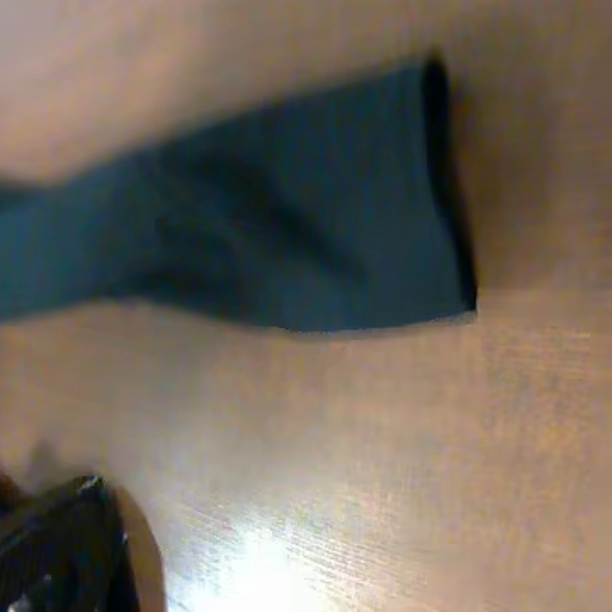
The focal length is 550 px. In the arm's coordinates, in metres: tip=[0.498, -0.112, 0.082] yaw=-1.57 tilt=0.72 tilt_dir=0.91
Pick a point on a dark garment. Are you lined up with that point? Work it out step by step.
Dark garment: pixel (272, 221)
Where the gripper would land, going straight down: (534, 415)
Offset right in the image ≈ -0.106 m
Offset up in the image ≈ 0.067 m
Image right, in the arm's axes = (cos(yaw), sin(yaw)) = (cos(-1.57), sin(-1.57)) = (0.001, -1.000)
Image up, in the arm's axes = (-sin(yaw), cos(yaw)) = (1.000, 0.001)
Move = offset right × image right + offset up × image up = -0.106 × (0.001, -1.000) + 0.067 × (1.000, 0.001) = (0.067, 0.106) m
Target = tip + move = (0.498, -0.112) + (0.067, 0.106) = (0.565, -0.006) m
Length of the move = √(0.067² + 0.106²) = 0.125 m
Lined up (within 0.02 m)? 0.125 ≥ 0.02, so no
